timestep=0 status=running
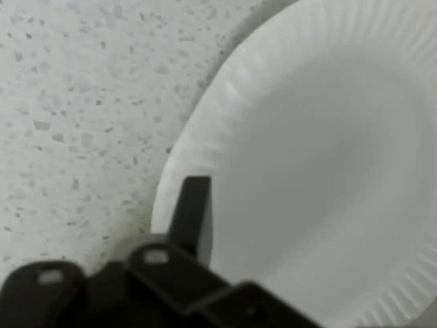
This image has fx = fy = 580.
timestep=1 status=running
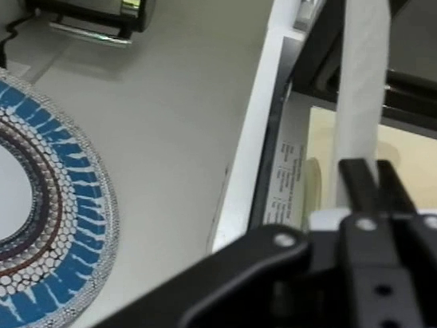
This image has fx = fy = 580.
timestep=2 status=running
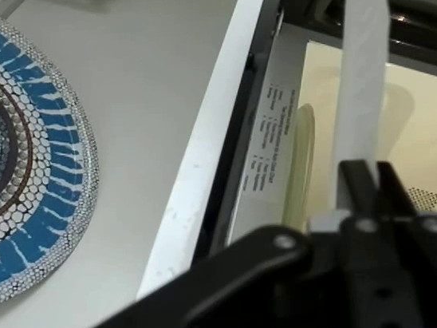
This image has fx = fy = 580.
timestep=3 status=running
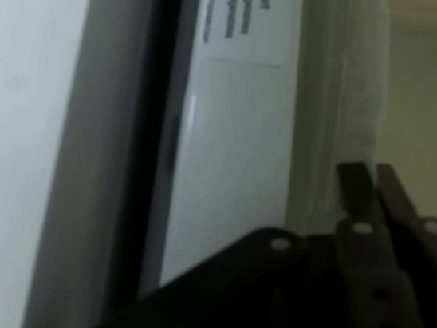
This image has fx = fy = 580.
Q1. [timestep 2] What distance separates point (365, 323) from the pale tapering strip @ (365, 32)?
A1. approx. 103 mm

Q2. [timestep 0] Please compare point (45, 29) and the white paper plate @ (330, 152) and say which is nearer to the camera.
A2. point (45, 29)

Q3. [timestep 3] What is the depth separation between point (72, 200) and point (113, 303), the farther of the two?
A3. approx. 39 mm

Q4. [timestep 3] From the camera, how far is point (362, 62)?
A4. approx. 165 mm

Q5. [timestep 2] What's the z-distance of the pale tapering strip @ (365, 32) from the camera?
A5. approx. 167 mm

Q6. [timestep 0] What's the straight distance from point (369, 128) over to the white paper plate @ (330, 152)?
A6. approx. 27 mm

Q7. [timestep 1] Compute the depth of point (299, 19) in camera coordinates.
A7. approx. 654 mm

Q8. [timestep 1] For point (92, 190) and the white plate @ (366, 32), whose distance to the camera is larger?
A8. point (92, 190)

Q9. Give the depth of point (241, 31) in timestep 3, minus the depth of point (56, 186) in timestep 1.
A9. -678 mm

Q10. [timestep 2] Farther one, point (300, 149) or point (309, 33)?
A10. point (309, 33)

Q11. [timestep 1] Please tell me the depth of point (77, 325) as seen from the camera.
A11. approx. 744 mm

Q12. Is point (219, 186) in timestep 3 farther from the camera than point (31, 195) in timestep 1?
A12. no

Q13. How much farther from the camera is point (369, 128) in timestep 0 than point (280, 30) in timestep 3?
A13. 133 mm

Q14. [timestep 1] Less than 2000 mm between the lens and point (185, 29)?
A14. yes

